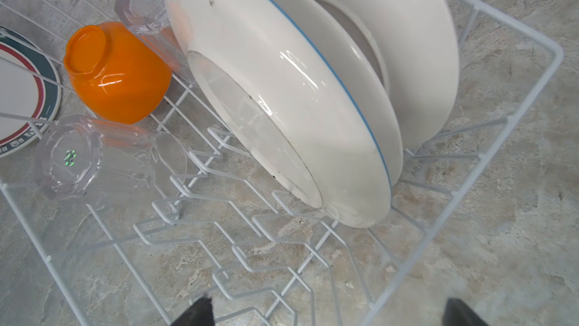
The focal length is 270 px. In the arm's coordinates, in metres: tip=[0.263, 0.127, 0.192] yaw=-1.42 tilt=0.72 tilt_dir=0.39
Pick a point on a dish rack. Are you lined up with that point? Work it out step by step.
Dish rack: at (291, 272)
Going straight down, the gripper lands at: (363, 257)
Offset right in the image ~ -0.075 m
Offset up in the image ~ -0.015 m
Image right, in the arm's axes = (cos(yaw), sin(yaw)) = (cos(-1.42), sin(-1.42)) = (0.150, -0.989)
Image up, in the arm's axes = (-sin(yaw), cos(yaw)) = (0.989, 0.150)
Move = offset right * image right + offset up * image up = -0.075 * (0.150, -0.989) + (-0.015) * (0.989, 0.150) = (-0.026, 0.072) m
Target = tip + move = (0.263, 0.127) + (-0.026, 0.072) = (0.237, 0.199) m
Distance to move = sqrt((-0.026)**2 + 0.072**2) = 0.077 m
Lined up (within 0.02 m)? 0.077 >= 0.02, so no
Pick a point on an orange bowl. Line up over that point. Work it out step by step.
Orange bowl: at (118, 73)
Going straight down, the gripper lands at: (363, 257)
Offset right in the image ~ -0.245 m
Offset up in the image ~ 0.178 m
Image right, in the arm's axes = (cos(yaw), sin(yaw)) = (cos(-1.42), sin(-1.42)) = (0.150, -0.989)
Image up, in the arm's axes = (-sin(yaw), cos(yaw)) = (0.989, 0.150)
Move = offset right * image right + offset up * image up = -0.245 * (0.150, -0.989) + 0.178 * (0.989, 0.150) = (0.139, 0.269) m
Target = tip + move = (0.263, 0.127) + (0.139, 0.269) = (0.402, 0.396) m
Distance to move = sqrt(0.139**2 + 0.269**2) = 0.303 m
Lined up already (within 0.02 m)? 0.303 >= 0.02, so no
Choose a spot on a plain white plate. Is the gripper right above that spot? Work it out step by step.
Plain white plate: at (267, 81)
Going straight down, the gripper lands at: (363, 257)
Offset right in the image ~ -0.025 m
Offset up in the image ~ 0.086 m
Image right, in the arm's axes = (cos(yaw), sin(yaw)) = (cos(-1.42), sin(-1.42)) = (0.150, -0.989)
Image up, in the arm's axes = (-sin(yaw), cos(yaw)) = (0.989, 0.150)
Move = offset right * image right + offset up * image up = -0.025 * (0.150, -0.989) + 0.086 * (0.989, 0.150) = (0.081, 0.038) m
Target = tip + move = (0.263, 0.127) + (0.081, 0.038) = (0.344, 0.165) m
Distance to move = sqrt(0.081**2 + 0.038**2) = 0.089 m
Lined up (within 0.02 m)? 0.089 >= 0.02, so no
